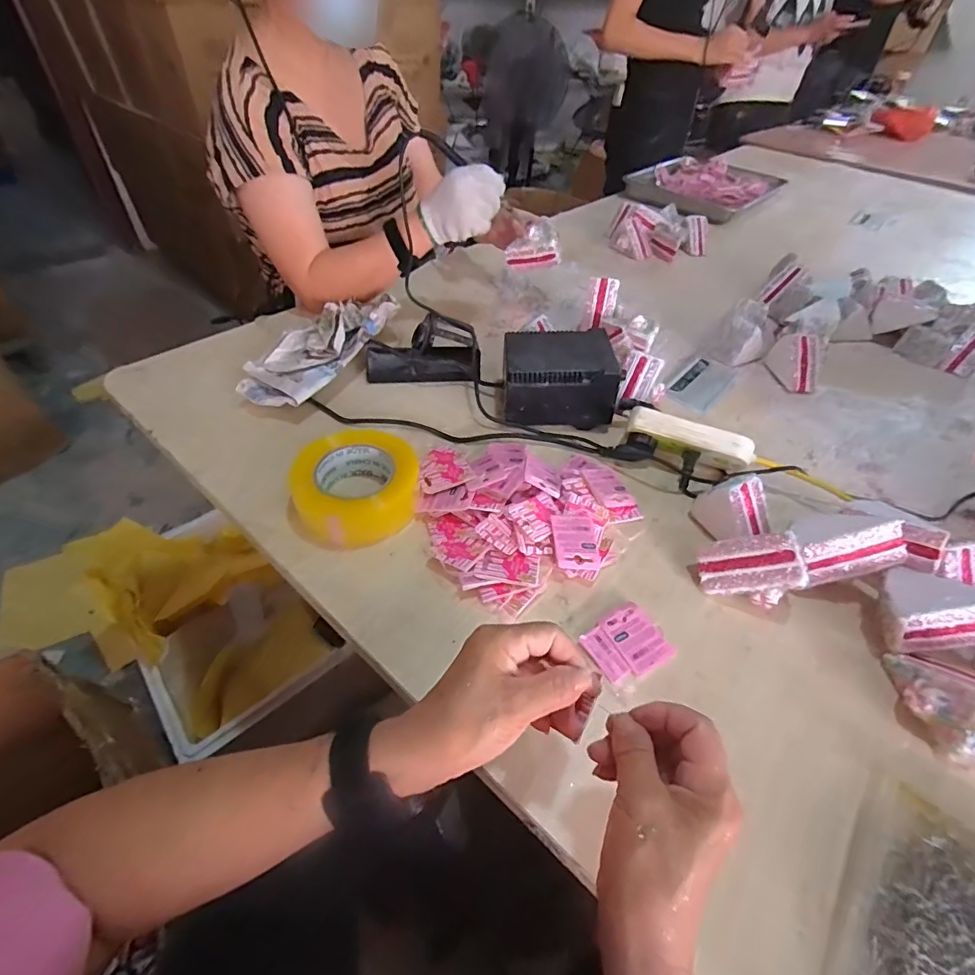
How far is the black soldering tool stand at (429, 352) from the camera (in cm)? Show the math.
Edge pixels: (365, 350), (479, 348)
True span ≈ 16.1 cm
Apparent span = √((479 - 365)² + (350 - 348)²) = 114 px
Focal length ≈ 490 px
Distance = focal length · true span / apparent span = 490 · 16.1 / 114 = 69.2 cm
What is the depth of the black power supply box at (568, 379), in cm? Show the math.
Edge pixels: (503, 379), (621, 379)
True span ≈ 15.6 cm
Apparent span = 621 - 503 = 118 px
Distance = focal length · true span / apparent span = 490 · 15.6 / 118 = 64.8 cm
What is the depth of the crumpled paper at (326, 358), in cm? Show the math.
Edge pixels: (251, 402), (389, 295)
True span ≈ 24.8 cm
Apparent span = √((389 - 251)² + (402 - 295)²) = 175 px
Distance = focal length · true span / apparent span = 490 · 24.8 / 175 = 69.4 cm
